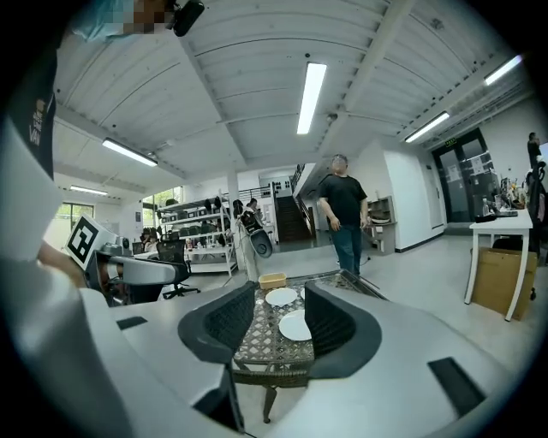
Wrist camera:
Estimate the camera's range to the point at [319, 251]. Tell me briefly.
Somewhere near 3.19 m.
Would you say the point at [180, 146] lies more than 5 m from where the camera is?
nope
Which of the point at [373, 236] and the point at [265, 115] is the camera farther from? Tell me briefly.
I think the point at [373, 236].
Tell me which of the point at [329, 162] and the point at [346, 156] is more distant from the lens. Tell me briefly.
The point at [329, 162] is the farther one.
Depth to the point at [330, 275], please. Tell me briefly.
It's about 0.74 m away.
